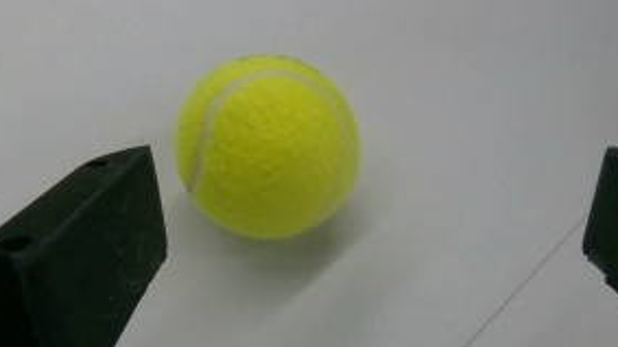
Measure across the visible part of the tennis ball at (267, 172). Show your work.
Physical span ≈ 6.0 cm
Endpoints: (267, 57), (267, 238)
Apparent span = 238 - 57 = 181 px
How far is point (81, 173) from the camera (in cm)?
8.1
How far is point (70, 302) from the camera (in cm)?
6.7
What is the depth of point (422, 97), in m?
0.247
